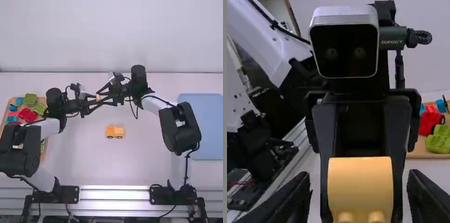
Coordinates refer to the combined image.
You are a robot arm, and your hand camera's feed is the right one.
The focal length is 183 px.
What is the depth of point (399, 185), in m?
0.100
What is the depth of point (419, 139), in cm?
49.0
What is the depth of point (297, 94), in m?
0.243
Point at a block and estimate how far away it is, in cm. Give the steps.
Position in the image: (360, 186)
Endpoints: (327, 189), (393, 189)
Apparent size = 393 - 327 = 66 px
Real size ≈ 3.1 cm
Depth = focal length * real size / apparent size = 183 * 3.1 / 66 = 8.6 cm
